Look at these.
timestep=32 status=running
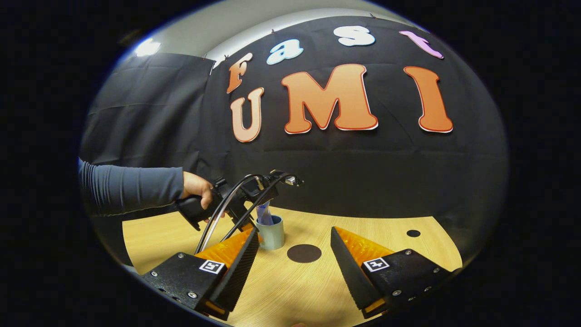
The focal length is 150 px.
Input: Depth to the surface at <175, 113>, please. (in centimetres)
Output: 69.9
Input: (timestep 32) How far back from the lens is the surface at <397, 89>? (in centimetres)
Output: 32.5
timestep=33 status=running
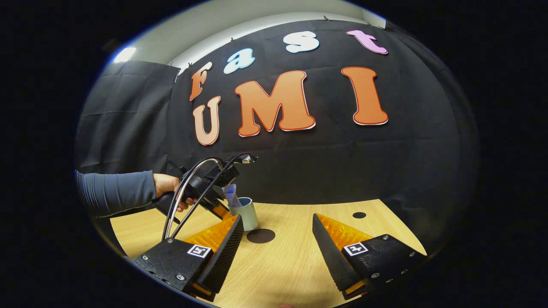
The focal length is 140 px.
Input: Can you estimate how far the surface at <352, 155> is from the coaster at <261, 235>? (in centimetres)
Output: 46.2
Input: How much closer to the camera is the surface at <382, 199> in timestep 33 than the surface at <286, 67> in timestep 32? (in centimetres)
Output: 8.6
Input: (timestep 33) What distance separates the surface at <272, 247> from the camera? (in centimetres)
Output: 30.2
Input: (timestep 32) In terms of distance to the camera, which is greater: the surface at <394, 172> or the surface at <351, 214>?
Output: surface at <351, 214>
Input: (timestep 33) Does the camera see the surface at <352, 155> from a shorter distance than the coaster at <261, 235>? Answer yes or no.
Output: no
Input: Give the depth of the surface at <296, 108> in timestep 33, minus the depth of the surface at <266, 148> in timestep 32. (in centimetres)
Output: -14.6
